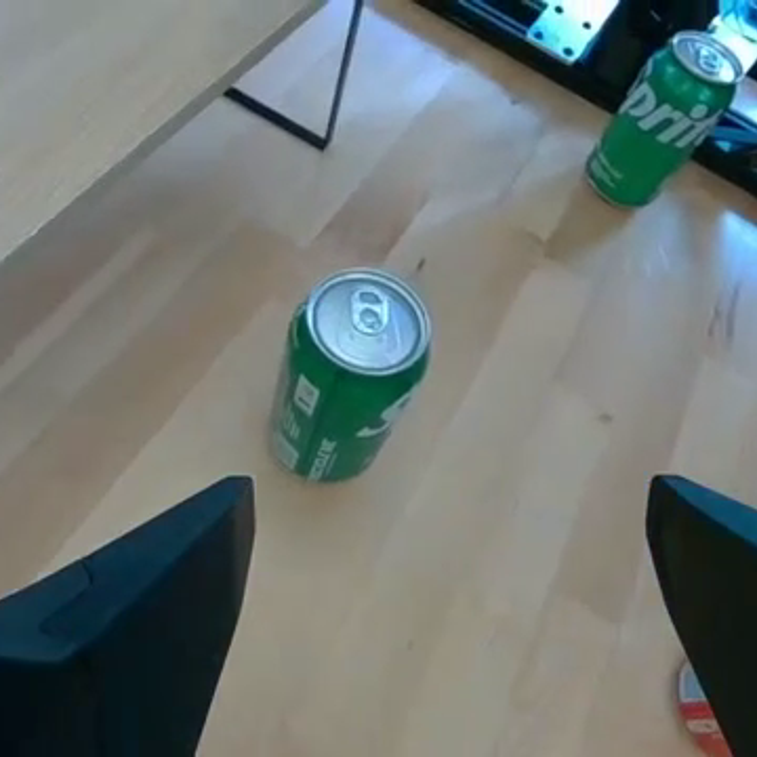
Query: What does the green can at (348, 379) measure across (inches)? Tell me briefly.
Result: Approximately 2.3 inches.
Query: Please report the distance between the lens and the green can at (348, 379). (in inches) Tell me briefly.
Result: Looks like 11.2 inches.
